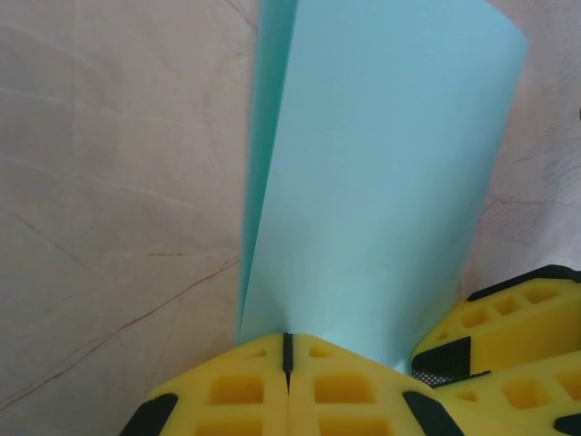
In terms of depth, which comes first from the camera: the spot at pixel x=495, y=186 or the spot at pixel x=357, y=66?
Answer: The spot at pixel x=357, y=66
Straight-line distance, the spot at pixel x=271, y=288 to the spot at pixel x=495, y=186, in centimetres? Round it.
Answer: Roughly 10 cm
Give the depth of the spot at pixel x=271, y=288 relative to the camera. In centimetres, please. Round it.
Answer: Roughly 9 cm
